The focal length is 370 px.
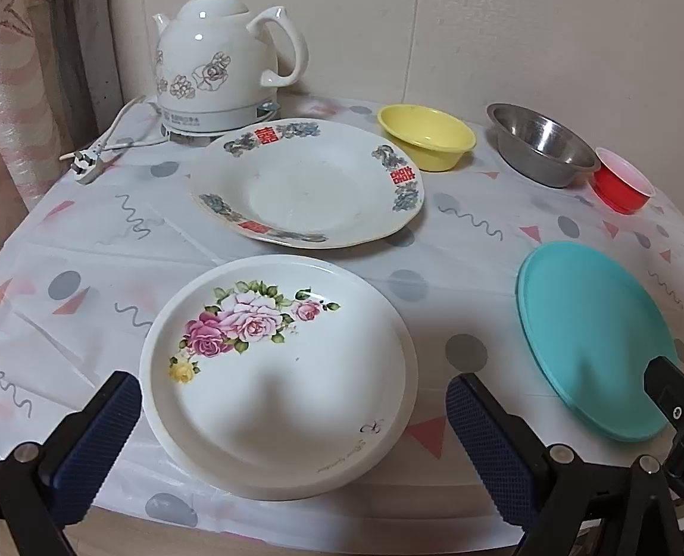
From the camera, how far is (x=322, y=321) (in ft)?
0.85

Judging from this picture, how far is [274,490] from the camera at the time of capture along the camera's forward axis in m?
0.17

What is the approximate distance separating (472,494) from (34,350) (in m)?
0.36

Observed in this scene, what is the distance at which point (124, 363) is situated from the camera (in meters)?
0.23

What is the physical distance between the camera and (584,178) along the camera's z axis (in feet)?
1.42

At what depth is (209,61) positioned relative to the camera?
0.30 metres

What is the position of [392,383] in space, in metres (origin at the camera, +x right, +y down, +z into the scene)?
(0.034, 0.069, 0.231)

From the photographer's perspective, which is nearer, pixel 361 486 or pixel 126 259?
pixel 361 486

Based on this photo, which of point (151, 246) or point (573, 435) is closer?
point (573, 435)

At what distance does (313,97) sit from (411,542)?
1.678 ft

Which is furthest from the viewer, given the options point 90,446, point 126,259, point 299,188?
point 299,188

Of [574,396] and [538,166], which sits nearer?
[574,396]

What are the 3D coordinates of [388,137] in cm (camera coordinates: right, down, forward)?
(5.5, -15.6, 38.3)

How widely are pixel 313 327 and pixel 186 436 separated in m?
0.12

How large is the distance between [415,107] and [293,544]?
0.45 meters

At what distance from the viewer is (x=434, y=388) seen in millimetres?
251

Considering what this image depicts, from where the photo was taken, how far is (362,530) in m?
0.19

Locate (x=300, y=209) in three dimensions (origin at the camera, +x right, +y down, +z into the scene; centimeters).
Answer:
(-3.8, -6.3, 33.4)

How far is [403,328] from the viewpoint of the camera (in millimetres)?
246

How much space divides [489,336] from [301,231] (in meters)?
0.18

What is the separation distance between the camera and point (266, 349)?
24.9cm

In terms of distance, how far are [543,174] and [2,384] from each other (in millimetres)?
612

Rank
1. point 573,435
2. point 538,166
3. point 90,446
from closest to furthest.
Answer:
point 90,446 < point 573,435 < point 538,166
